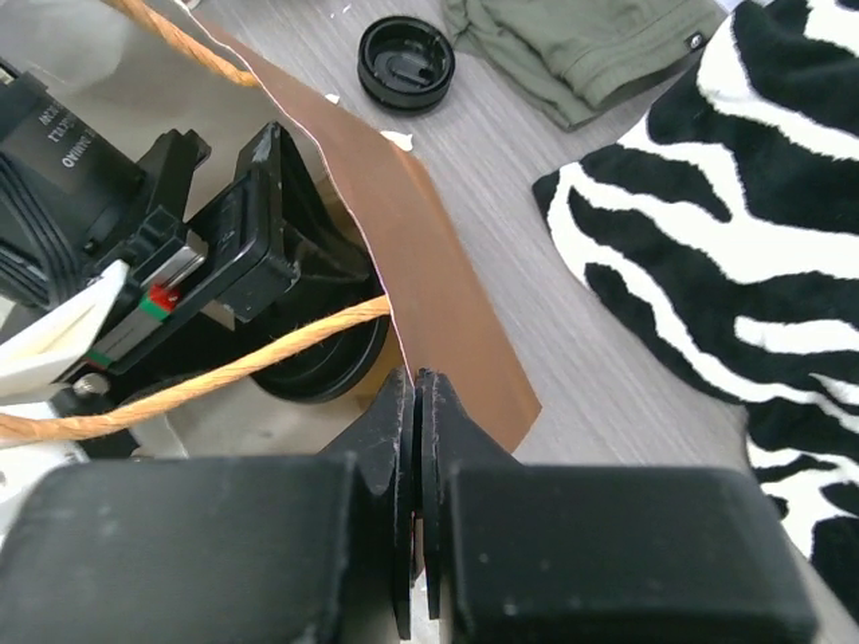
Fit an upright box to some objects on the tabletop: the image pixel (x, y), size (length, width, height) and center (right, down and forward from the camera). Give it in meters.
black round lid: [406, 63], [0.089, 0.086, 0.045], [-0.022, -0.237, 0.497] m

